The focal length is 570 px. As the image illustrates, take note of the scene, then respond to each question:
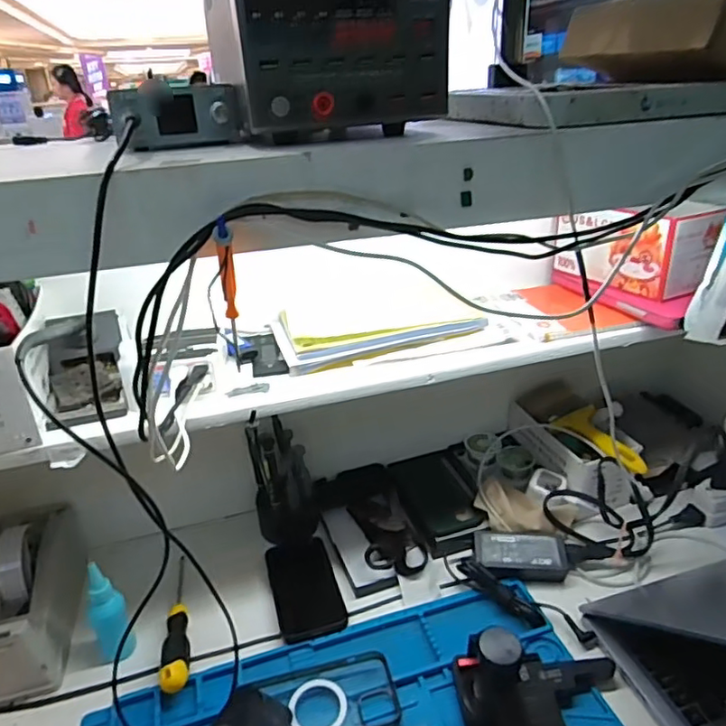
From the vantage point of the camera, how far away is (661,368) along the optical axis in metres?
0.94

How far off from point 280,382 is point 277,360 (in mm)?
40

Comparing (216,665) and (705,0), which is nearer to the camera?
(705,0)

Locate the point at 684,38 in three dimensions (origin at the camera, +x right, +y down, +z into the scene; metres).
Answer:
(0.248, -0.250, 0.441)

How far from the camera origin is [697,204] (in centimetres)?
60.4

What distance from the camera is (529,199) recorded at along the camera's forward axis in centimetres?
41.5

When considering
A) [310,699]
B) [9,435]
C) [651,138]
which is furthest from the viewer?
[310,699]

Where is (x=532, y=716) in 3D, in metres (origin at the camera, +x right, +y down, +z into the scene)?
(0.151, 0.316, 0.511)

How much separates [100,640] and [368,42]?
613 mm

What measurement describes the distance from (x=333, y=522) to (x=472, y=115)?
534 mm

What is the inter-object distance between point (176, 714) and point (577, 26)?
2.513 feet

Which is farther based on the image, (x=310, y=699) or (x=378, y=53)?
(x=310, y=699)

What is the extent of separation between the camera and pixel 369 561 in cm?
69.3

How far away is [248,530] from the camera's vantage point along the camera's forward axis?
778mm

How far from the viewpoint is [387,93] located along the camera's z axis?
1.313 feet

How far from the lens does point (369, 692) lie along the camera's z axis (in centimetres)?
55.2

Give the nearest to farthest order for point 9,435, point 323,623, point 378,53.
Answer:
1. point 378,53
2. point 9,435
3. point 323,623

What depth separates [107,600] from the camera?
1.932ft

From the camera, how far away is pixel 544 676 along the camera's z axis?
552 mm

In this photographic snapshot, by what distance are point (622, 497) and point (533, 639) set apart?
0.844 ft

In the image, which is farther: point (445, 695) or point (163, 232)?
point (445, 695)

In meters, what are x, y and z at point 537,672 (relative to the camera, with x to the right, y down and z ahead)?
(0.170, 0.300, 0.556)

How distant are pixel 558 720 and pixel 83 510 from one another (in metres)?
0.60
